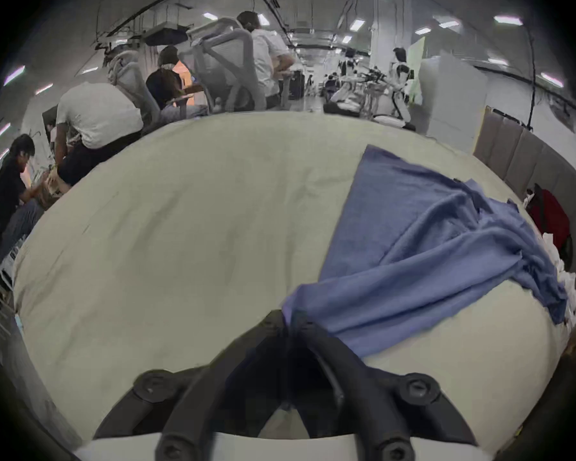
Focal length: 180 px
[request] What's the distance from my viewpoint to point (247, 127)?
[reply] Estimated at 53.7cm.
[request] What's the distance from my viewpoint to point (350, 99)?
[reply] Estimated at 292.8cm.
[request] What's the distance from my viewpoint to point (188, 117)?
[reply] Estimated at 119.3cm.
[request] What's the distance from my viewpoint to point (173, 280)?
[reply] Estimated at 14.1cm.
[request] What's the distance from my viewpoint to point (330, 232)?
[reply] Estimated at 18.5cm.
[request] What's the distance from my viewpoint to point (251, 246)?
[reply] Estimated at 17.0cm.
